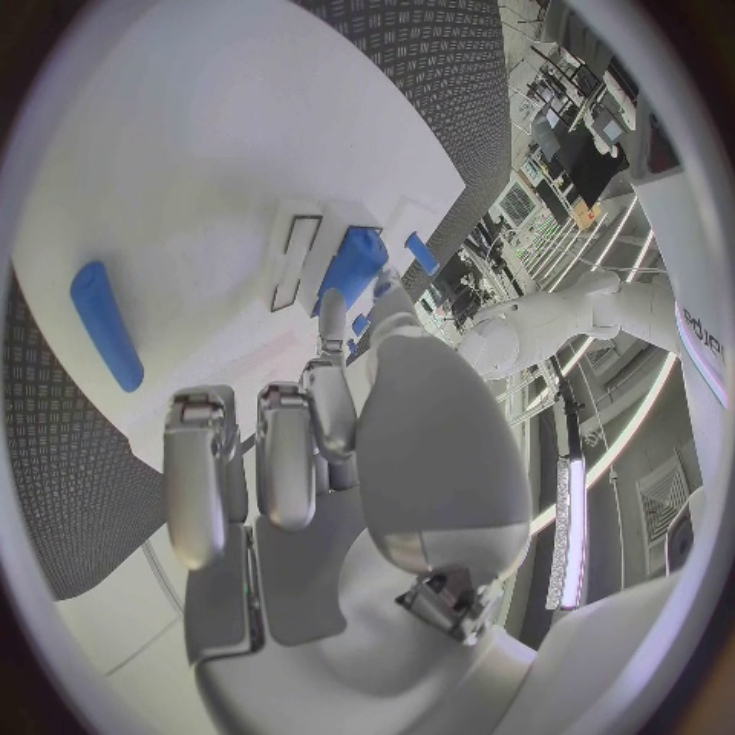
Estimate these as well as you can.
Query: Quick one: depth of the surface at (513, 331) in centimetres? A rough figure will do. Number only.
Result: 30
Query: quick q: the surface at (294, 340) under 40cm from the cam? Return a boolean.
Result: True
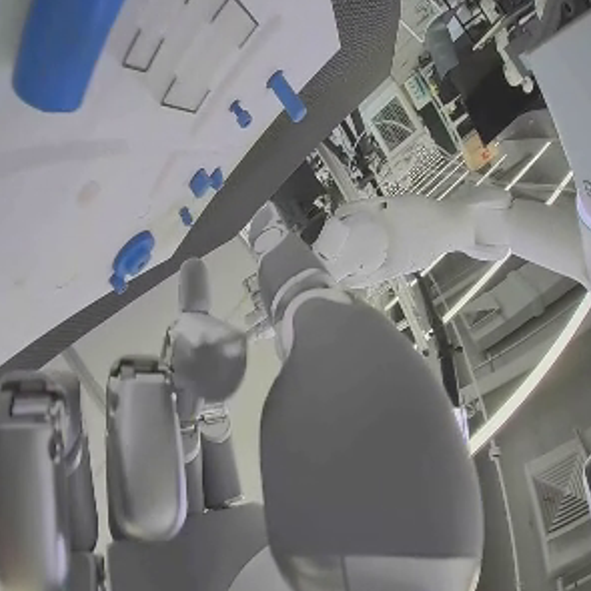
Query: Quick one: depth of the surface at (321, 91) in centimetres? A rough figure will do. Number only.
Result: 39
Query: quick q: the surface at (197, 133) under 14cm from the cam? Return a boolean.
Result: False
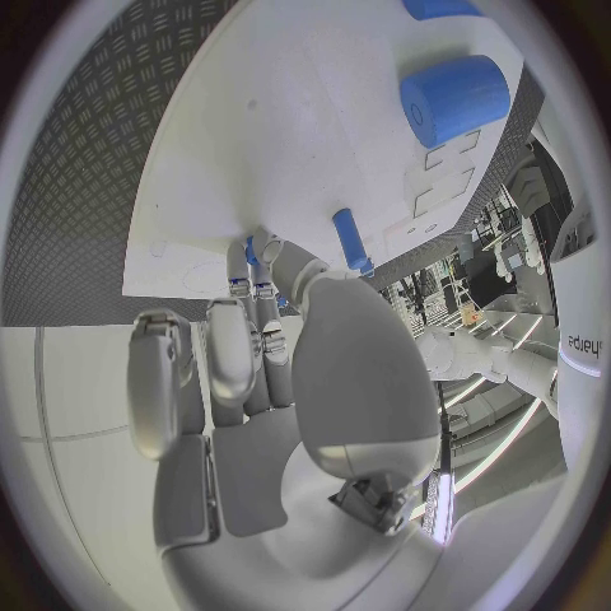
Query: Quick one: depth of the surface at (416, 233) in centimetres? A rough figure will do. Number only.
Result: 22
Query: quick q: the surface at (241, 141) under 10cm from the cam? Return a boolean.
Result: True
